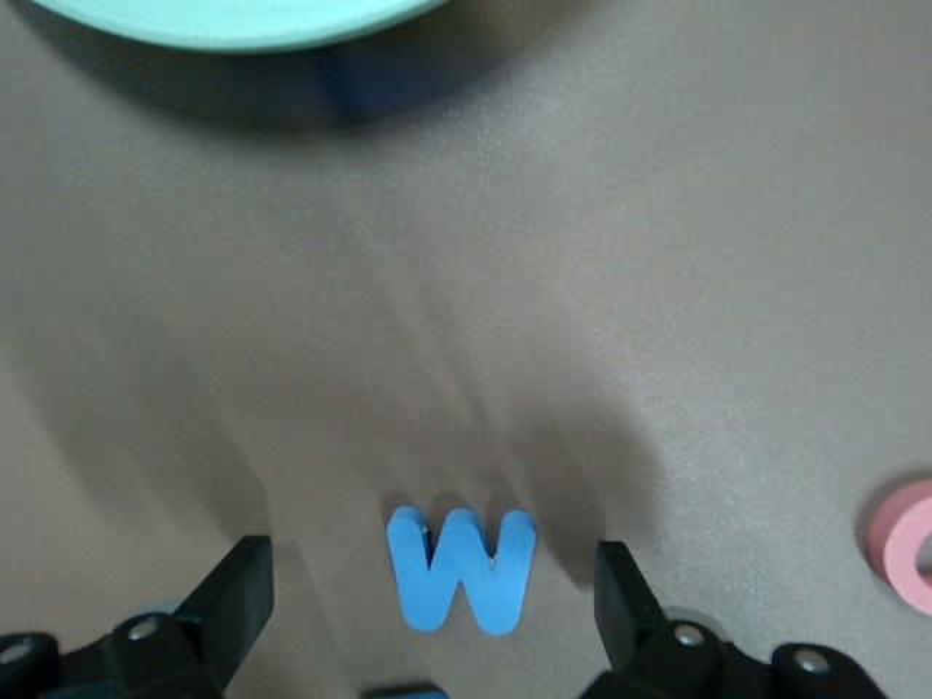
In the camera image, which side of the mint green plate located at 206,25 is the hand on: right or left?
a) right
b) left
a)
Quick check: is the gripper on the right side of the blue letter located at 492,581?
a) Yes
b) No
b)
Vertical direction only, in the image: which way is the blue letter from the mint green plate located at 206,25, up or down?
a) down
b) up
a)
